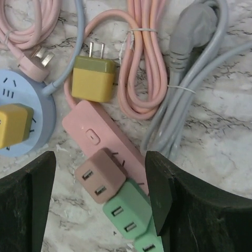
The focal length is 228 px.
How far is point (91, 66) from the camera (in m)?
0.236
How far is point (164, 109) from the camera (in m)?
0.229
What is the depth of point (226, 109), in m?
0.230
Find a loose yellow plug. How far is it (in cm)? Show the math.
Location: (94, 77)
Edges: (72, 68), (115, 76)
Size in pixels = sqrt((115 - 72)^2 + (76 - 68)^2) = 44 px
Real size: about 4.6 cm
Depth = focal length * real size / size in pixels = 228 * 4.6 / 44 = 23.8 cm
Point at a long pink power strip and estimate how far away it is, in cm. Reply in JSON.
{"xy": [89, 126], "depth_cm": 24.7}
